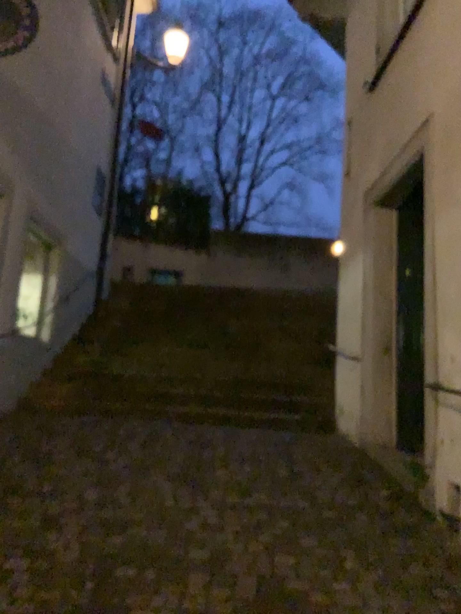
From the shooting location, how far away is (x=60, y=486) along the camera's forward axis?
10.4 feet

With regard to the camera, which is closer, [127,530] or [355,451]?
[127,530]

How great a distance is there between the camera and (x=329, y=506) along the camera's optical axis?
3.10 m

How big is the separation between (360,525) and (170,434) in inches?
84.6

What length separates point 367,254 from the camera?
15.4ft

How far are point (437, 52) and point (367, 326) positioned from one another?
2.23 m

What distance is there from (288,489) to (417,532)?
32.9 inches

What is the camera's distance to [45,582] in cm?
206

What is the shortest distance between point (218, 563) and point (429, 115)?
2.98 metres

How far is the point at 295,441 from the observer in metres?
4.56

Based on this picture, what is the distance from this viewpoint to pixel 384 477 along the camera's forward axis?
12.0 ft

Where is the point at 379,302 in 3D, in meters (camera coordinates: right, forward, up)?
(1.30, 4.52, -0.02)

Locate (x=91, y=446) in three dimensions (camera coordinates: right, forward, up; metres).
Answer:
(-1.09, 4.10, -1.15)

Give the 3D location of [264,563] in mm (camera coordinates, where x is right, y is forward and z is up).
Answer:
(154, 2314, -1174)

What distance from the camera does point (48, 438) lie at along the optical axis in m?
4.24

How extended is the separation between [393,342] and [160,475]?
2.17 metres

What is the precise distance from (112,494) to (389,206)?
315 cm

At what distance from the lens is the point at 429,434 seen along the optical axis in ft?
10.2

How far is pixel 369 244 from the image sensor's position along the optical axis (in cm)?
467
